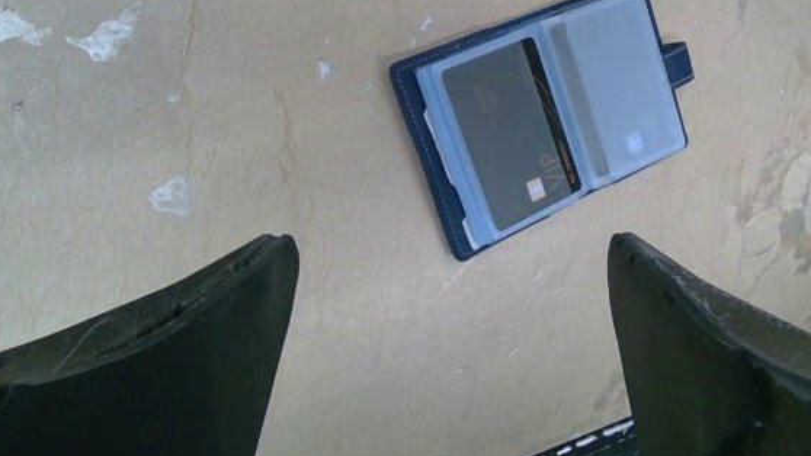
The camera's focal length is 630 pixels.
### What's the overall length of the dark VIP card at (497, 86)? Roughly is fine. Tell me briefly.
About 8 cm.

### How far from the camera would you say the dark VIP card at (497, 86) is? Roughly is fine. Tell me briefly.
It's about 31 cm away.

